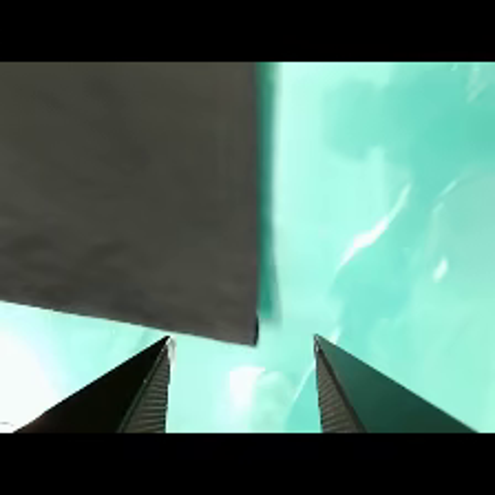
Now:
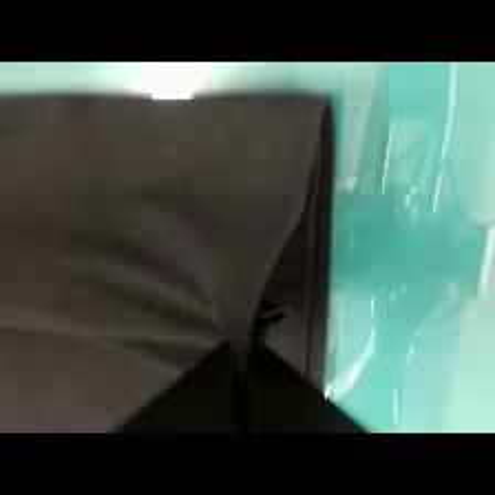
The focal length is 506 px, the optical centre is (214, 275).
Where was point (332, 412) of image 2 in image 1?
on the gripper
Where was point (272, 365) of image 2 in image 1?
on the gripper
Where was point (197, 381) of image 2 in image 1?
on the gripper
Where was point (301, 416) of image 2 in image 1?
on the gripper
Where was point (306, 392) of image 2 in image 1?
on the gripper
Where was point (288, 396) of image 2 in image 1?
on the gripper
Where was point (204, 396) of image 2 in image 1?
on the gripper
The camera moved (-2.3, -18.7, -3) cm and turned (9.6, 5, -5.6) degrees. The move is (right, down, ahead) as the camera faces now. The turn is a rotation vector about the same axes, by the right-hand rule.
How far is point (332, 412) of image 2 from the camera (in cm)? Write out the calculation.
Same point in image 1: it moves with the camera, so can't triangulate
Estimated depth ≈ 11.2 cm
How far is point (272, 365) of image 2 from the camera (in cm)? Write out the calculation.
Same point in image 1: it moves with the camera, so can't triangulate
Estimated depth ≈ 13.8 cm
